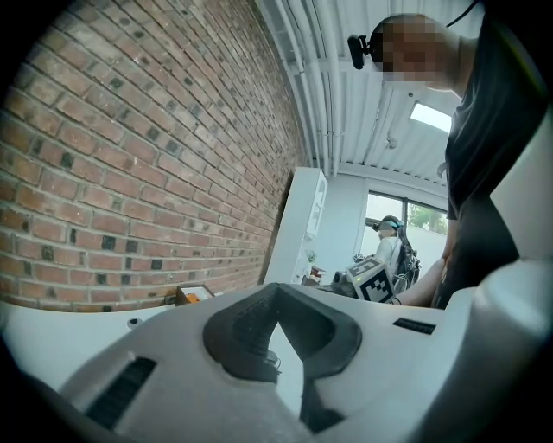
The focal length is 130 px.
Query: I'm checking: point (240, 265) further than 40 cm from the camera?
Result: Yep
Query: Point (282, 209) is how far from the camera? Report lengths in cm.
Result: 142.3
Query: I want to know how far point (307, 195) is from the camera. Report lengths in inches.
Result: 48.9
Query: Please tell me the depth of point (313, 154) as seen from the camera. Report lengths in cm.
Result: 205.7
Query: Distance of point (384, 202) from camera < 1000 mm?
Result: Nope
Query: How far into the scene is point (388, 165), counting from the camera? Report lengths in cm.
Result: 195.9
